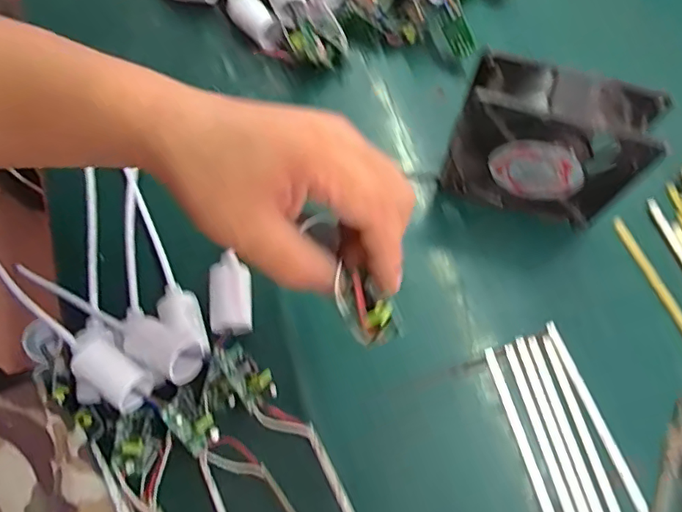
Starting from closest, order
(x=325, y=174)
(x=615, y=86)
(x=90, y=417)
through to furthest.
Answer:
(x=325, y=174)
(x=615, y=86)
(x=90, y=417)

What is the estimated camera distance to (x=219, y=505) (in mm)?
346

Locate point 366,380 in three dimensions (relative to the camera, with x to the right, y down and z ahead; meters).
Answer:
(0.018, 0.088, 0.382)

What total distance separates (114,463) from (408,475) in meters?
0.186

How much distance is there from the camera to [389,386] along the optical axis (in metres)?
0.379

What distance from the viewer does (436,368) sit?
38.0 cm

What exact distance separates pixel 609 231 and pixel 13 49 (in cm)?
41.8

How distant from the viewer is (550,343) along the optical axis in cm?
38.4

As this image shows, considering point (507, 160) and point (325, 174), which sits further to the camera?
point (507, 160)

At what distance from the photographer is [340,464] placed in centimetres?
35.9

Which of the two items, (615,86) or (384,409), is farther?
(384,409)

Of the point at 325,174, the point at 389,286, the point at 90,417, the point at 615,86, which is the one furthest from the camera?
the point at 90,417

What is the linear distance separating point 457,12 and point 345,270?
30.4 cm

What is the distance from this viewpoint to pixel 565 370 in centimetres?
37.7

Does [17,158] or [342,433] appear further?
[342,433]

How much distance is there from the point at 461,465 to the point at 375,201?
0.206m

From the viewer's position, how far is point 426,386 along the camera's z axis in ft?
1.233

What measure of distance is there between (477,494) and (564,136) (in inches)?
9.05

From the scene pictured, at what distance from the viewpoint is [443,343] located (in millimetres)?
386

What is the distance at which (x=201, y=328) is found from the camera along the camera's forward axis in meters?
0.367

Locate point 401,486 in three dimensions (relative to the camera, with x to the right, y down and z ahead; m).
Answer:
(0.039, 0.147, 0.345)

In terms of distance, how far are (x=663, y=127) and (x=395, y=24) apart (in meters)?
0.345

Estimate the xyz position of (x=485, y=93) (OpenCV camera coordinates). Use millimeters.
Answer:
(86, -96, 320)
